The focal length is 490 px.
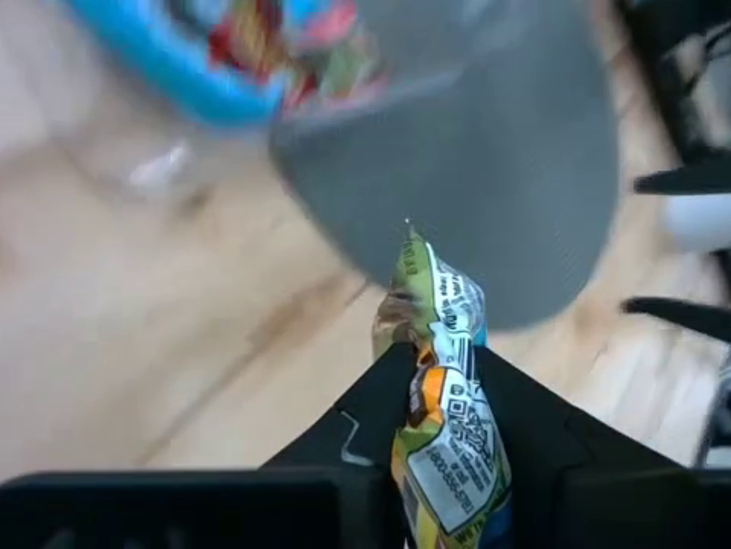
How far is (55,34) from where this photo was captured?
0.201 meters

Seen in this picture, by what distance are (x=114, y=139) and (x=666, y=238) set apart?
1.662ft

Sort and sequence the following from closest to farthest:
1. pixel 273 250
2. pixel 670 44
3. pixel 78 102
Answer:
pixel 78 102 → pixel 273 250 → pixel 670 44

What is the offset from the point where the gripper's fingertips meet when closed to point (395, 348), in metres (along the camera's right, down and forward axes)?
(-0.010, -0.005, -0.007)

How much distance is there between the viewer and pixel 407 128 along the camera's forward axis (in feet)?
0.988

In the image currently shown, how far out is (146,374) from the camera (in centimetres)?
20.2

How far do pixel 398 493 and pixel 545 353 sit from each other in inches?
12.22

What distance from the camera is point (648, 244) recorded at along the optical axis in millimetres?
470

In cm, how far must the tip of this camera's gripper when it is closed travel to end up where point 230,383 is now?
13.8

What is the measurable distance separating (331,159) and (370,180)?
0.027 m

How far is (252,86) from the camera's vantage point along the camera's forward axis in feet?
0.698

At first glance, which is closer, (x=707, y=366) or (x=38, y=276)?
(x=38, y=276)

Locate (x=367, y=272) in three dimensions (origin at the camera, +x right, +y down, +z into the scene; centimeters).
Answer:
(0.2, -0.1, 27.0)

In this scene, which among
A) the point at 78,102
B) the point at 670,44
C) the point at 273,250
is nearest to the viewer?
the point at 78,102

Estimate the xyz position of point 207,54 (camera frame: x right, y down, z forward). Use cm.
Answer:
(-6.5, -9.1, 20.9)

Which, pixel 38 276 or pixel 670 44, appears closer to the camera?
pixel 38 276

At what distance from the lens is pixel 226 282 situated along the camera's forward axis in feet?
0.740

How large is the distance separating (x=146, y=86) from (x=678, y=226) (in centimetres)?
50.4

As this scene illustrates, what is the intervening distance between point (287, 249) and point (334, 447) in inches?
7.43

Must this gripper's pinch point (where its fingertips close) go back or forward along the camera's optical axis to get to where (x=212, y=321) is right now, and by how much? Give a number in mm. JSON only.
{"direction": "forward", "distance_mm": 111}

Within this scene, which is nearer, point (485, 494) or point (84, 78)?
point (485, 494)

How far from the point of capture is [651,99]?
1.691ft

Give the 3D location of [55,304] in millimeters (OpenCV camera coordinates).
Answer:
(-114, 11, 188)

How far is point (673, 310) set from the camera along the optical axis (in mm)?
167

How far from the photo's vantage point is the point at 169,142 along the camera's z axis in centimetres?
22.0

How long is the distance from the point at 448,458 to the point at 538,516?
1.5 cm

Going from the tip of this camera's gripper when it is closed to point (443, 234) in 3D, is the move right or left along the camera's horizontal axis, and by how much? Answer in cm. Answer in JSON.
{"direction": "right", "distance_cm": 3.3}
